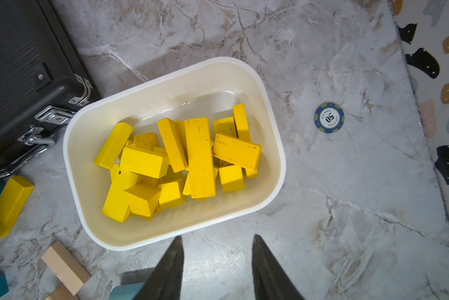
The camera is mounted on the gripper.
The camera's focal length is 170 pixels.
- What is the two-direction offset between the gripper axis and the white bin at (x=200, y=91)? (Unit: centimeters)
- It's 2.6 cm left and 5.0 cm up in the gripper's frame.
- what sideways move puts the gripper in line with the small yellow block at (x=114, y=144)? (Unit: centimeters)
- It's 13.9 cm left.
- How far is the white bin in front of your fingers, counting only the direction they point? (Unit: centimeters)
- Close to 18.3 cm.
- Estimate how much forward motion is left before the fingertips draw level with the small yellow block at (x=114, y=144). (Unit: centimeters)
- Around 13.7 cm to go.
